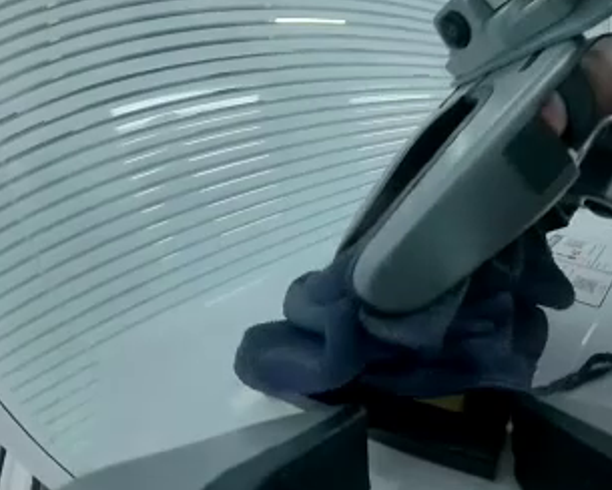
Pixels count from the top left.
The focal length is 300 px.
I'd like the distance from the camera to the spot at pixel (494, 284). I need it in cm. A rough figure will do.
About 10 centimeters
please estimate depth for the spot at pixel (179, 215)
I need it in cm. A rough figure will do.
About 44 centimeters
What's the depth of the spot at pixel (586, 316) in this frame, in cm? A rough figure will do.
About 12 centimeters
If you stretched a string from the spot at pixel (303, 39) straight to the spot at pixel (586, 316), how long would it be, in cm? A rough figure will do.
About 52 centimeters
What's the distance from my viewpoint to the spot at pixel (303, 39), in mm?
About 444 millimeters
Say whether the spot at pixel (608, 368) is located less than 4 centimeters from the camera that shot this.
No
